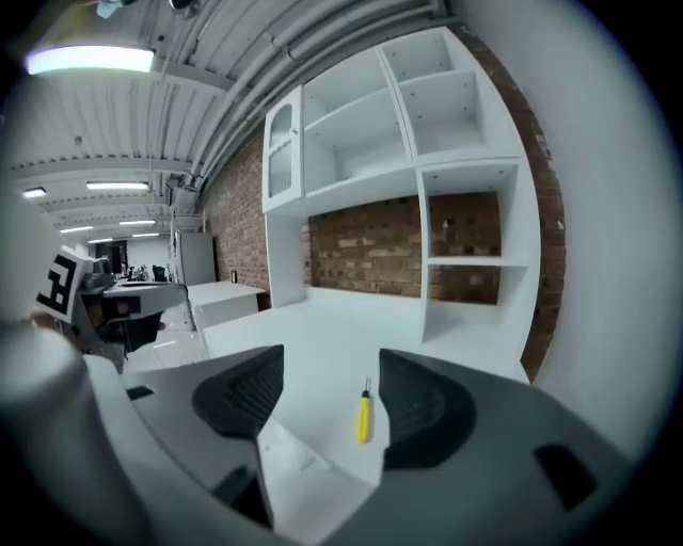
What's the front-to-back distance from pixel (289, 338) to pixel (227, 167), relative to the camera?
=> Approximately 1.287 metres.
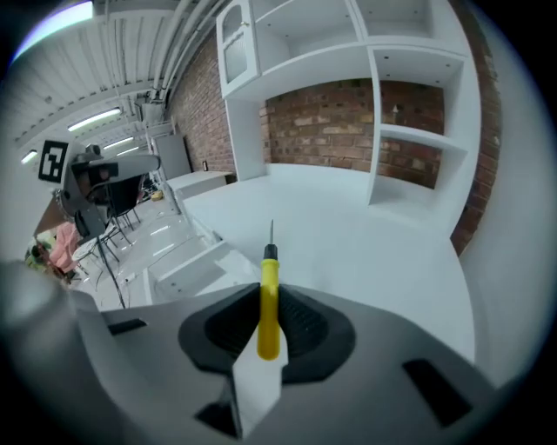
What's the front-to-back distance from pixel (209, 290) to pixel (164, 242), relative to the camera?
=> Approximately 1.285 metres.
